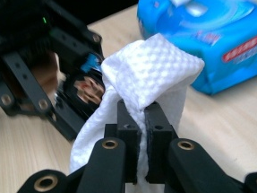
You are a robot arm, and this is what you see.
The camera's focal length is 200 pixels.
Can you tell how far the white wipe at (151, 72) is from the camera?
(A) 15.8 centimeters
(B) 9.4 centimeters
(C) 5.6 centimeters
B
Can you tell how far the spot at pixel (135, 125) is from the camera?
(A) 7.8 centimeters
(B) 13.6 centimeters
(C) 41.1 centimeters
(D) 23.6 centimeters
A
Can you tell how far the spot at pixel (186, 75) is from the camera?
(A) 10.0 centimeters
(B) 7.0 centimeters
A
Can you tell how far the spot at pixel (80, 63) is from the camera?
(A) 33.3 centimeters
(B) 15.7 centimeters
B
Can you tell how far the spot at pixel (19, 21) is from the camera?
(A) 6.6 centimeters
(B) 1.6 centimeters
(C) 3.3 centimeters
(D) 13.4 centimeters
D
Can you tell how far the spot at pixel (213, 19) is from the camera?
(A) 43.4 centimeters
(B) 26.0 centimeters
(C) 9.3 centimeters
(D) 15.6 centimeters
B
